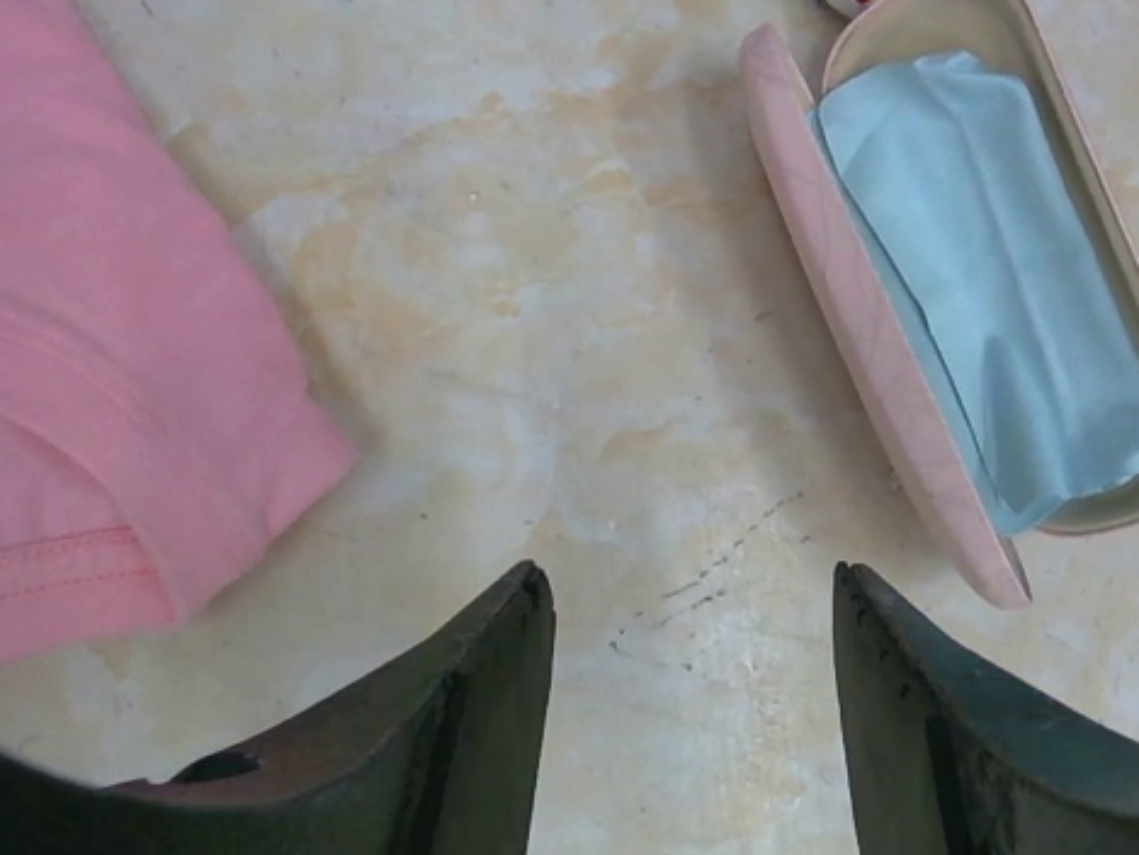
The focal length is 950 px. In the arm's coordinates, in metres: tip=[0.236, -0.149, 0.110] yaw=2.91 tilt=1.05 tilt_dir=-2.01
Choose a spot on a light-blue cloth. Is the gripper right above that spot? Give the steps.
Light-blue cloth: pixel (936, 144)
Spot straight below the gripper: (569, 598)
Offset right in the picture ≈ 0.098 m
Offset up in the picture ≈ 0.127 m
Picture right, in the arm's axes = (cos(yaw), sin(yaw)) = (cos(2.91), sin(2.91)) = (-0.973, 0.230)
Picture up, in the arm's axes = (-sin(yaw), cos(yaw)) = (-0.230, -0.973)
Move = offset right × picture right + offset up × picture up = 0.098 × (-0.973, 0.230) + 0.127 × (-0.230, -0.973) = (-0.125, -0.101) m
Target = tip + move = (0.236, -0.149) + (-0.125, -0.101) = (0.111, -0.250) m
Length of the move = √((-0.125)² + (-0.101)²) = 0.161 m
Lined up (within 0.02 m)? 0.161 ≥ 0.02, so no
